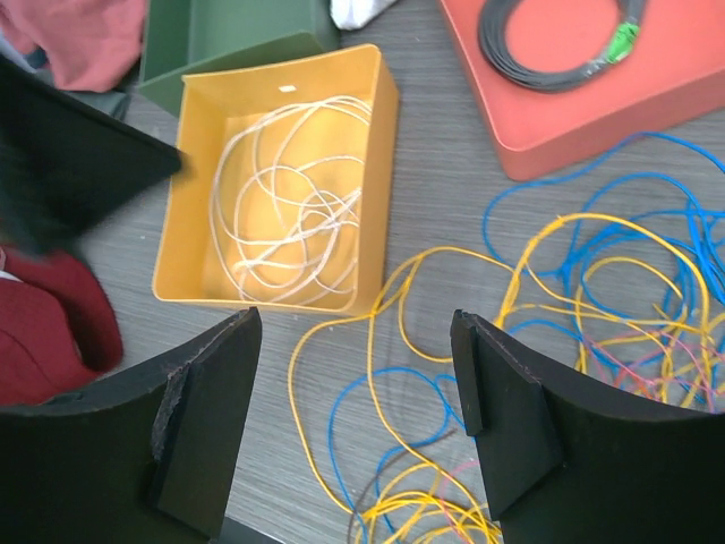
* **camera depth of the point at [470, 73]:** 31 cm
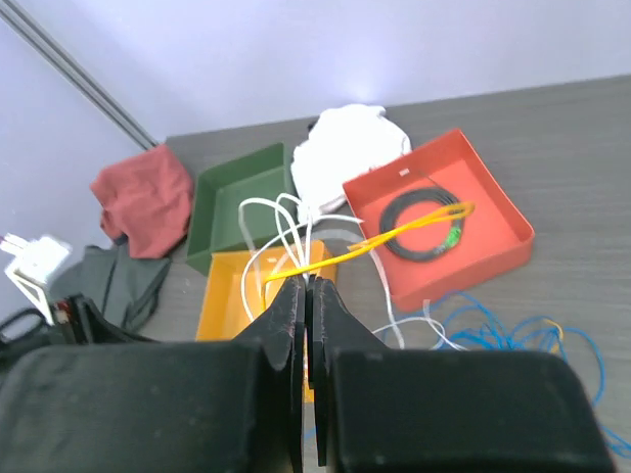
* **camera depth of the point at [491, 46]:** 58 cm
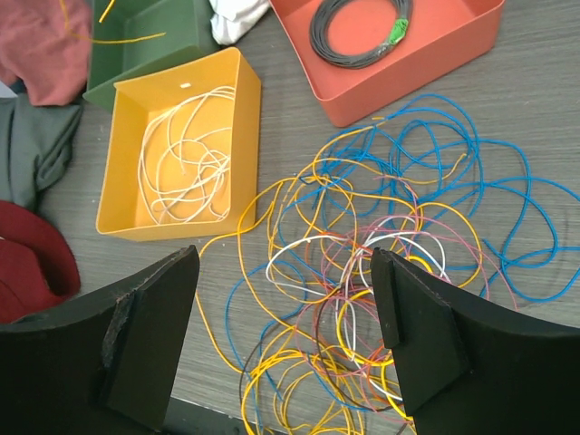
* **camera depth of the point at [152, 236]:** 42 cm
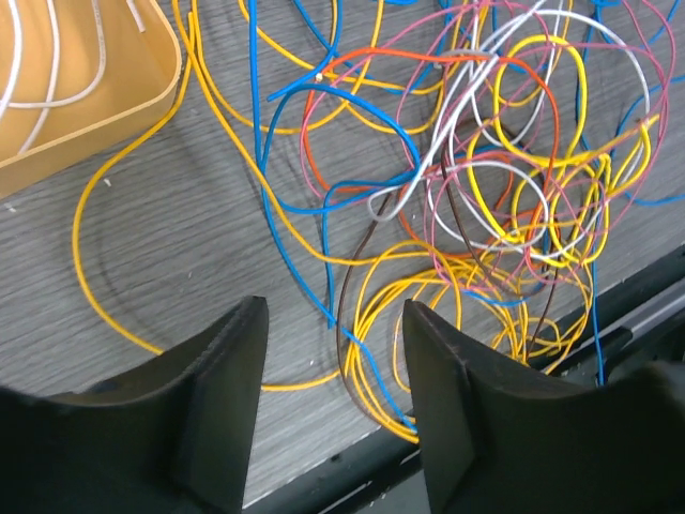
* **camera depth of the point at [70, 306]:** 17 cm
